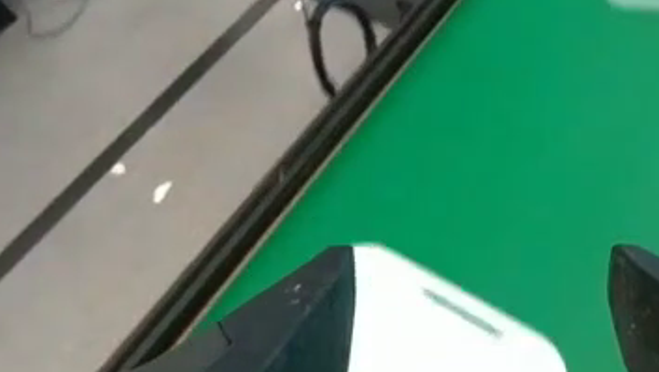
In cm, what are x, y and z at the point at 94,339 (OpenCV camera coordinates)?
(-53.7, 35.6, 153.1)

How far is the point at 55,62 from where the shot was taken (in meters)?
2.170

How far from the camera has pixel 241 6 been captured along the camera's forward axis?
2.042 m

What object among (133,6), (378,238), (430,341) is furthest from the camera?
(133,6)

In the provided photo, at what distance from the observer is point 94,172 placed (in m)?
1.836

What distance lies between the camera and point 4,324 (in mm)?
1634

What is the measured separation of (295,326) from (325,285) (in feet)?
0.044

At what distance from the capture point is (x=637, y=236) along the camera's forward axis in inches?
14.46

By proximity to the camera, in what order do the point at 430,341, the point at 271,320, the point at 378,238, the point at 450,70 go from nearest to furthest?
the point at 271,320 < the point at 430,341 < the point at 378,238 < the point at 450,70

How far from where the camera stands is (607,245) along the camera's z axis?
371 mm

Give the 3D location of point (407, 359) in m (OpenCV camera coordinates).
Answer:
(0.049, 0.107, 0.373)

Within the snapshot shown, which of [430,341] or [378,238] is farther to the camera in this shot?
[378,238]

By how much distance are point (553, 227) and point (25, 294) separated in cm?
158.2

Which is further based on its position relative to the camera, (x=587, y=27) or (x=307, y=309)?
(x=587, y=27)

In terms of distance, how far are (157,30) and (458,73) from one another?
180.1 centimetres

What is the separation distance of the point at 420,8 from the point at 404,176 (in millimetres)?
162

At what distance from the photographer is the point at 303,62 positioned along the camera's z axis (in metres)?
1.820

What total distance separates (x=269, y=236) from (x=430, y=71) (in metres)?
0.186

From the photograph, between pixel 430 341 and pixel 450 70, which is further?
pixel 450 70

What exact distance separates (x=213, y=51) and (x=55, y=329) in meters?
0.903

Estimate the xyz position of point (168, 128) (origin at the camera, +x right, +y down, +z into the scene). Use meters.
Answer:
(-0.452, -0.169, 1.846)

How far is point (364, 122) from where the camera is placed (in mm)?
486

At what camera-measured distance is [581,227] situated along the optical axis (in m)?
0.383
